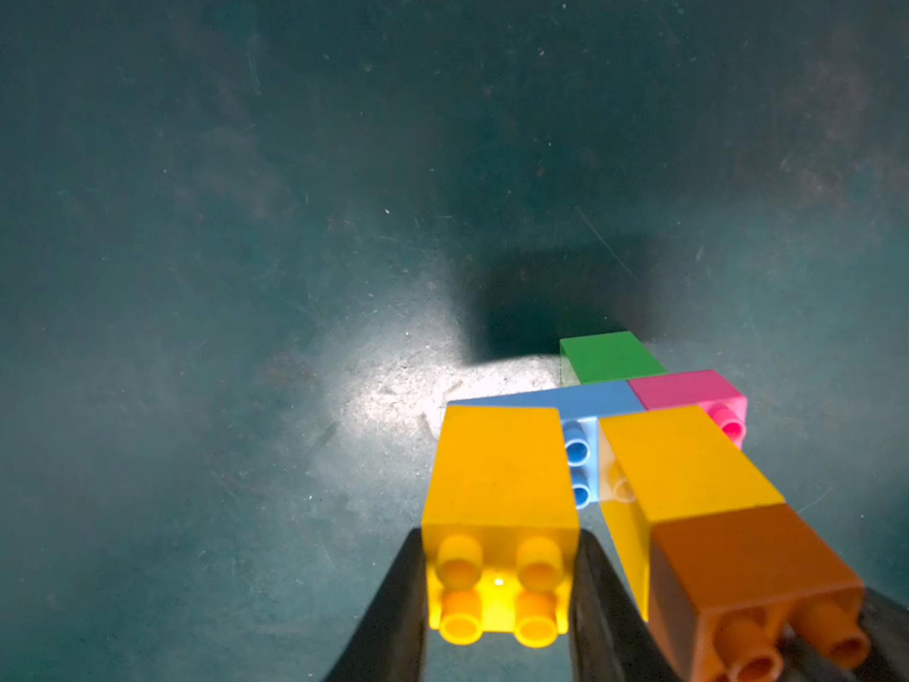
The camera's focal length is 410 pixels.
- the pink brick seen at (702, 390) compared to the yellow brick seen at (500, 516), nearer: The yellow brick
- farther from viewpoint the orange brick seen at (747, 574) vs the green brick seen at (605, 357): The green brick
